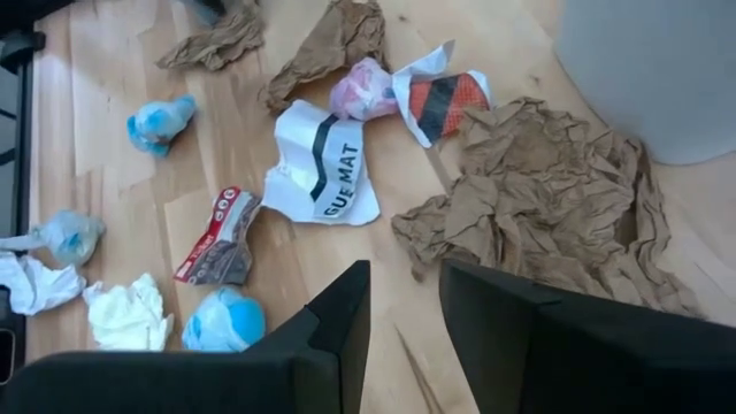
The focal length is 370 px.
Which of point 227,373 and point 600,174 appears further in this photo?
point 600,174

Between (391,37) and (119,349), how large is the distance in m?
0.331

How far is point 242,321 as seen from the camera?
24.3 cm

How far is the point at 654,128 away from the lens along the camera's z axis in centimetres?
22.8

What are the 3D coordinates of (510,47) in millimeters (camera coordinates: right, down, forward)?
(116, -134, 304)

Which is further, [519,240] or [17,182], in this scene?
[17,182]

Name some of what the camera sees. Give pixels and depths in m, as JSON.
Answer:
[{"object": "big crumpled brown paper", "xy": [541, 196], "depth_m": 0.245}, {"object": "white printed wrapper", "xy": [316, 167], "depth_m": 0.284}]

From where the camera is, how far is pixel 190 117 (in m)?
0.346

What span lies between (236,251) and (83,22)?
0.399 meters

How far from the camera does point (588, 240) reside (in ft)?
0.696

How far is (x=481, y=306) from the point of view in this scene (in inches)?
3.05

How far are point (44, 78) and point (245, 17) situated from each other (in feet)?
0.841

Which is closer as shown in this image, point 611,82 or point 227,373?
point 227,373

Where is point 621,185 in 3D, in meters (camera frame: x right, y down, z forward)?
(0.147, -0.014, 0.215)

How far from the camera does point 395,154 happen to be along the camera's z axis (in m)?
0.292

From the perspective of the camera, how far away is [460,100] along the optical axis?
0.900 ft

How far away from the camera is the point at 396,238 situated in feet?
0.877

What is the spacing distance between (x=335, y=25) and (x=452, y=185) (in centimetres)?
18.0
